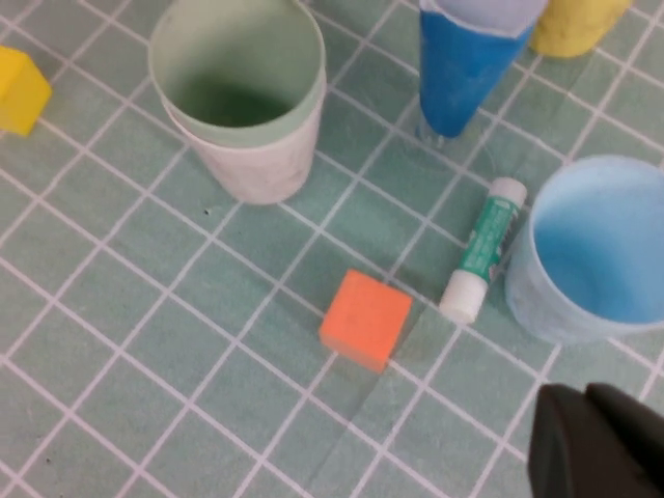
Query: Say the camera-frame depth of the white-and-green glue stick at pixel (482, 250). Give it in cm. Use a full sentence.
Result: From where the picture was taken, the white-and-green glue stick at pixel (482, 250) is about 36.5 cm away.
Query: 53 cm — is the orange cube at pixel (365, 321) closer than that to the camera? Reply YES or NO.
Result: YES
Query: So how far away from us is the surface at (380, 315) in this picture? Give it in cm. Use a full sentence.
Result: The z-distance from the camera to the surface at (380, 315) is 32.4 cm.
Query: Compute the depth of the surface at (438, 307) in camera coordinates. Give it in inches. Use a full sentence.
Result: The depth of the surface at (438, 307) is 14.3 in.
